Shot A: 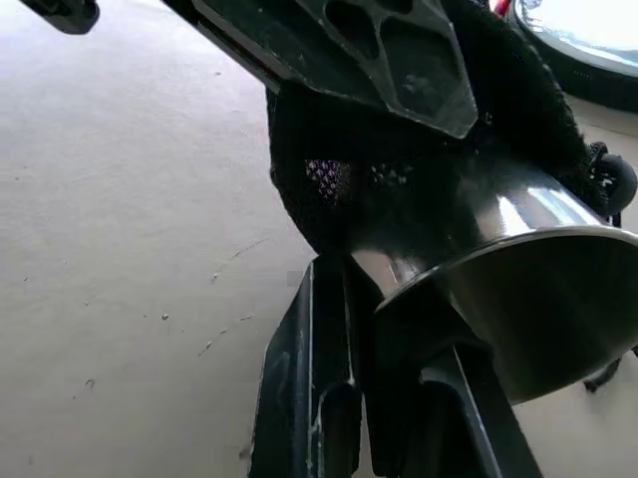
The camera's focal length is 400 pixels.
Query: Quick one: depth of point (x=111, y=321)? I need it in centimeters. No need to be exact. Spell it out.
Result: Twelve centimetres
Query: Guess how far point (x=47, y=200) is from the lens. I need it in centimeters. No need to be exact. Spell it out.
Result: Sixteen centimetres
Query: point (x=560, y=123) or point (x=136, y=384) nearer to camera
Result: Point (x=560, y=123)
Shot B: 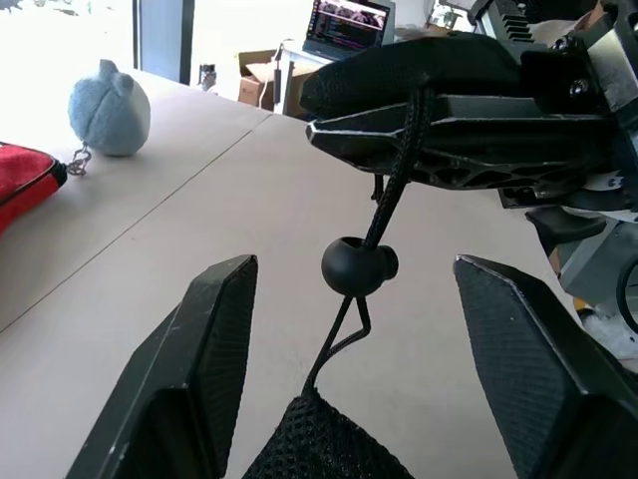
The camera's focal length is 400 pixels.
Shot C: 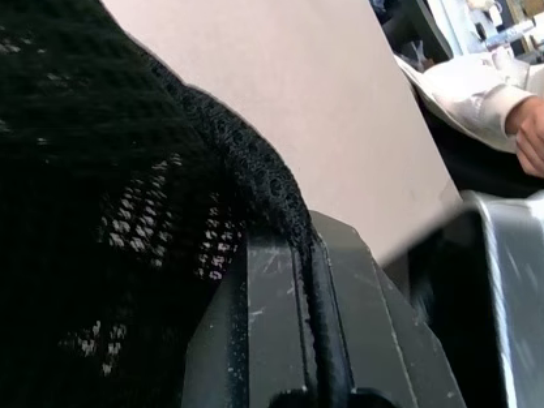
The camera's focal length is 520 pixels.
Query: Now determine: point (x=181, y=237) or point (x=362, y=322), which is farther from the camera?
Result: Point (x=181, y=237)
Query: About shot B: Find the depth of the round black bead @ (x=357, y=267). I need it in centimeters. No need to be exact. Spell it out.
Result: Ten centimetres
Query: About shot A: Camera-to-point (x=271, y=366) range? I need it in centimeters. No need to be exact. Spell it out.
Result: Six centimetres
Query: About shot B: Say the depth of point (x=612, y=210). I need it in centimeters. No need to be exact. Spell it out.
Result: Twelve centimetres
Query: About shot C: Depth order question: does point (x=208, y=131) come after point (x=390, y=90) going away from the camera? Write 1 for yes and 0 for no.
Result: 0
